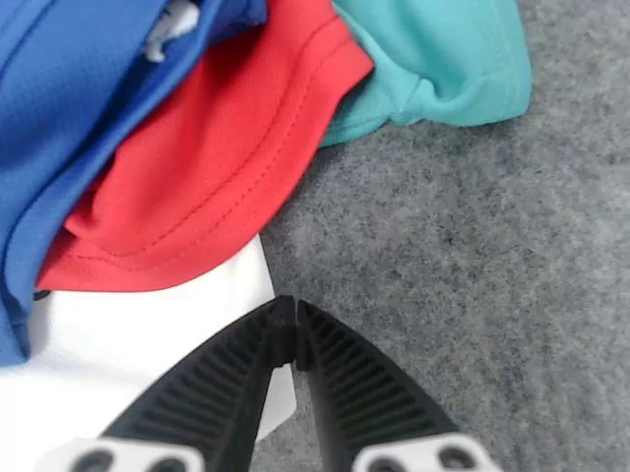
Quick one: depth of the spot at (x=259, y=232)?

about 14 centimetres

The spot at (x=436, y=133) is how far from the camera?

about 14 centimetres

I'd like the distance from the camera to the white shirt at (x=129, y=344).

about 14 centimetres

